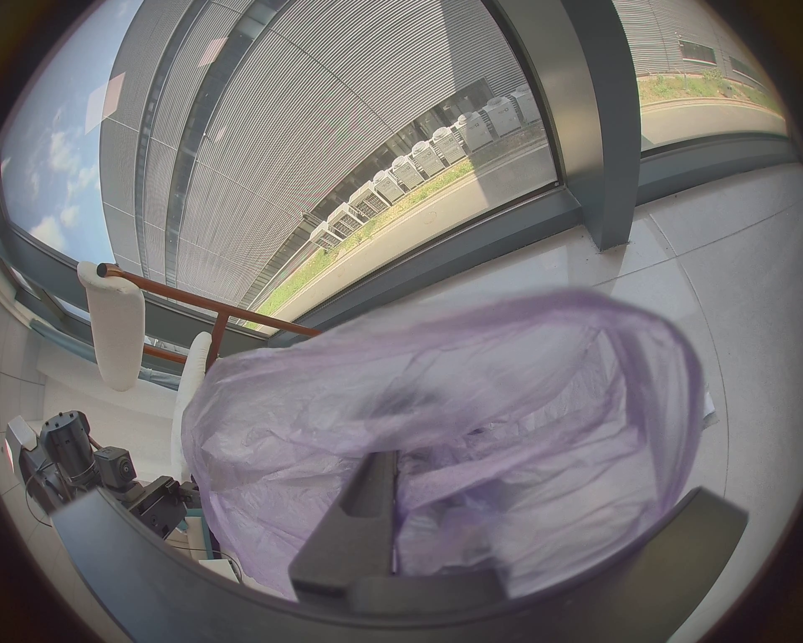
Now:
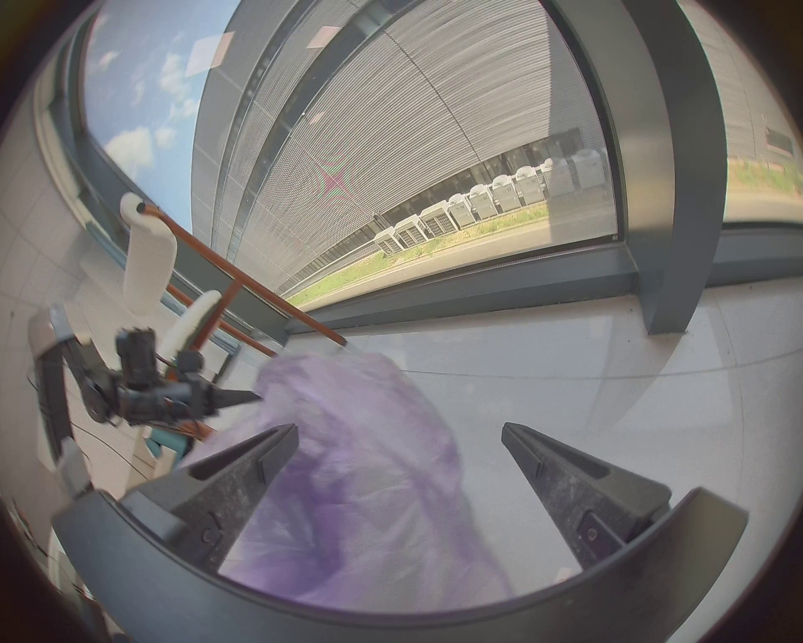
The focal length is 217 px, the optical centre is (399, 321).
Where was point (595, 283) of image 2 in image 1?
[550, 223]
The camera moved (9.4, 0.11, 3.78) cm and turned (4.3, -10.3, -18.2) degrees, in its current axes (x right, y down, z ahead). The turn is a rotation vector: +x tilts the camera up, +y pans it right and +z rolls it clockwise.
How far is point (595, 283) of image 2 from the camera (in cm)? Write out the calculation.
Match in image 1: (550, 223)
Lens distortion: too large to triangulate
Estimated depth ≈ 25.5 cm
